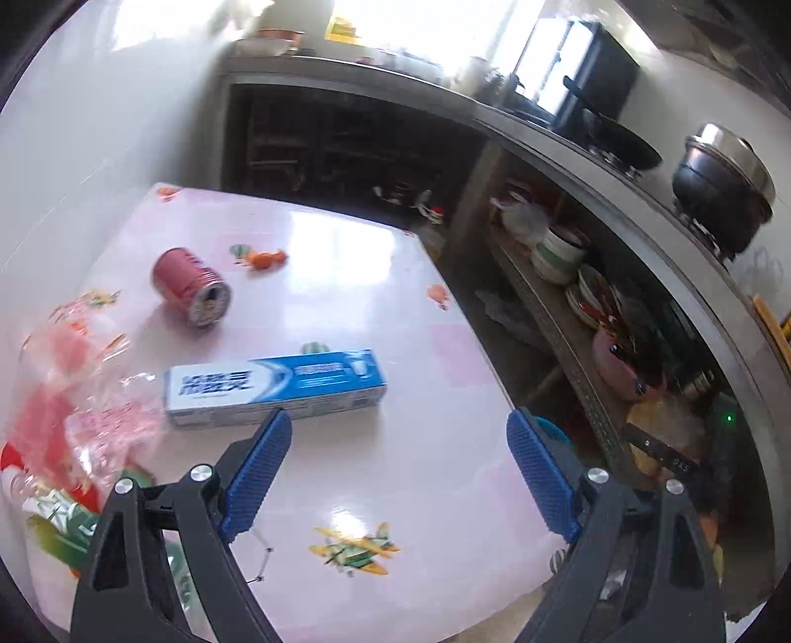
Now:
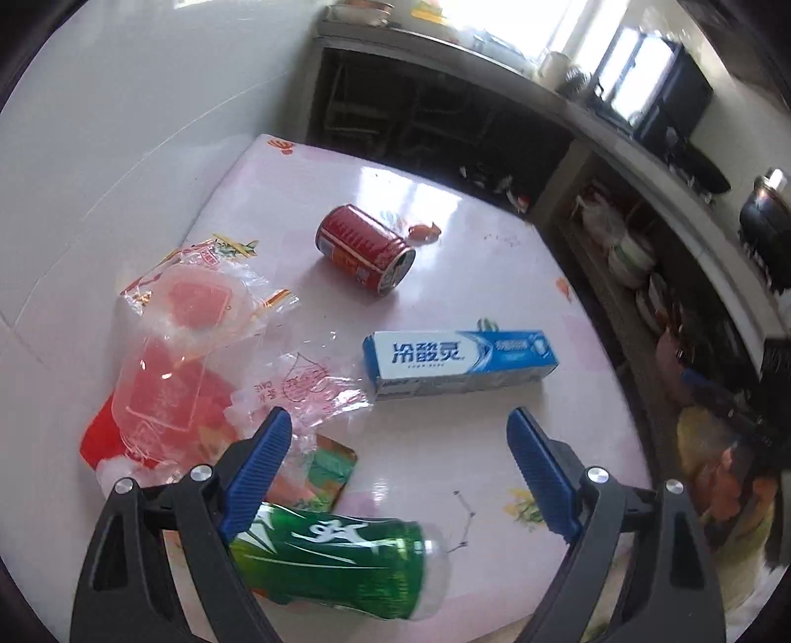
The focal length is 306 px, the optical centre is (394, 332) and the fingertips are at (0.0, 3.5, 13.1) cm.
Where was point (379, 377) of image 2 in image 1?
[167, 409]
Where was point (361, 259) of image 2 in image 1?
[175, 298]
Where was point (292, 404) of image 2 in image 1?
[106, 430]
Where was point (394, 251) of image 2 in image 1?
[199, 287]
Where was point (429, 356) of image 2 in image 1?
[216, 387]
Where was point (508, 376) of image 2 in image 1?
[315, 403]
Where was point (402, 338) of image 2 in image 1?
[196, 370]
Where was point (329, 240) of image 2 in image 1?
[159, 282]
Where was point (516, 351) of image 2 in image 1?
[323, 375]
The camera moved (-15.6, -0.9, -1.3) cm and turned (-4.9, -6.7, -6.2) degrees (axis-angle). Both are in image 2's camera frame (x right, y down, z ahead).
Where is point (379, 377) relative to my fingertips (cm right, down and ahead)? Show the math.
In image 1: (167, 409)
Lens distortion: too large to triangulate
Depth ≈ 23.6 cm
Right of the camera = (x - centre x) × depth / focal length = (379 - 394) × 23.6 / 306 = -1.2 cm
Down from the camera = (y - centre y) × depth / focal length = (377 - 332) × 23.6 / 306 = 3.5 cm
From the fingertips = (right, down, depth) - fingertips = (-1.2, 3.5, 23.6) - (0.0, 3.5, 13.1) = (-1.2, 0.0, 10.5) cm
Is that point where the fingertips would close? no
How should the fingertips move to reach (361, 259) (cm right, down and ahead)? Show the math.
In image 1: (175, 298)
Lens distortion: too large to triangulate
Depth ≈ 29.3 cm
Right of the camera ≈ -3.3 cm
Down from the camera ≈ -7.1 cm
From the fingertips = (right, down, depth) - fingertips = (-3.3, -7.1, 29.3) - (0.0, 3.5, 13.1) = (-3.3, -10.6, 16.2) cm
Is that point where the fingertips would close? no
